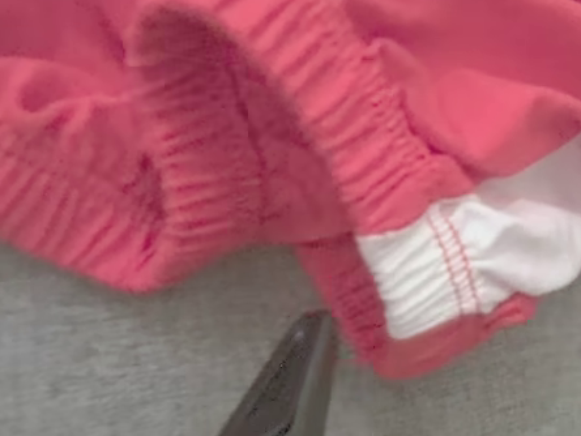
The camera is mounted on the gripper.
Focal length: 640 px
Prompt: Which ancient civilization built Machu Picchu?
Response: The Inca

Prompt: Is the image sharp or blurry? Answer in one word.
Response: Blurry

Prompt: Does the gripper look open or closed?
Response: It looks closed

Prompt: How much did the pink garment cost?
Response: The photo can't show what the garment cost.

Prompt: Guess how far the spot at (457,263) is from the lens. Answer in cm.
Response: ~10.3cm.

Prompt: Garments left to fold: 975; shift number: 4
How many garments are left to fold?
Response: 975 garments

